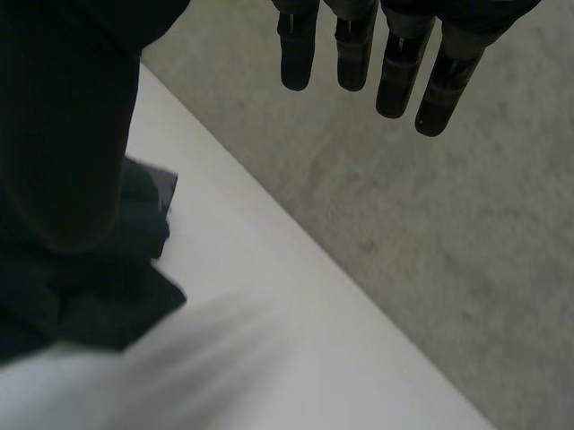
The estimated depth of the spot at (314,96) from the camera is 719 millimeters.
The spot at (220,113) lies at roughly 821 millimeters from the camera.
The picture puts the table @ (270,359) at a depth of 452 millimeters.
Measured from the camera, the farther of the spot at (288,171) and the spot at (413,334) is the spot at (288,171).
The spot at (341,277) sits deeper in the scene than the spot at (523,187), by 109 millimeters.
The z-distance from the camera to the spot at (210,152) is 742 millimeters.
